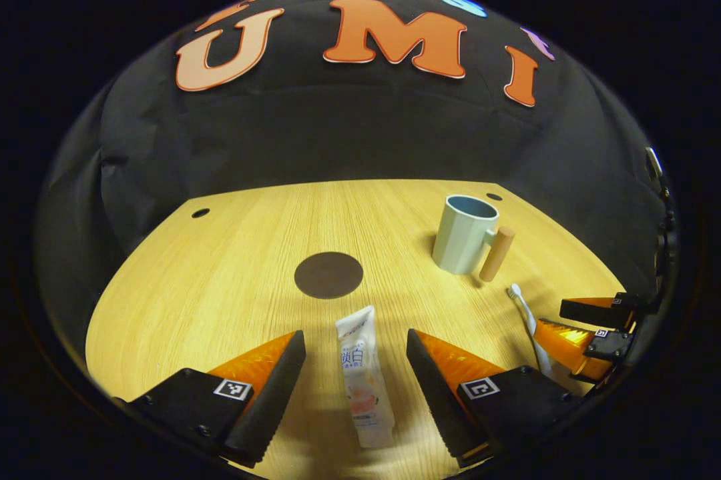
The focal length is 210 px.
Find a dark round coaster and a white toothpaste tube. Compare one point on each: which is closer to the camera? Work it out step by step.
Dark round coaster: at (328, 275), depth ≈ 24.7 cm
White toothpaste tube: at (363, 377), depth ≈ 13.5 cm
Comparison: 13.5 < 24.7
Closer to the camera: white toothpaste tube
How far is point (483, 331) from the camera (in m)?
0.171
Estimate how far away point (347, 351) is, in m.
0.157
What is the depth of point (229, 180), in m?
0.516
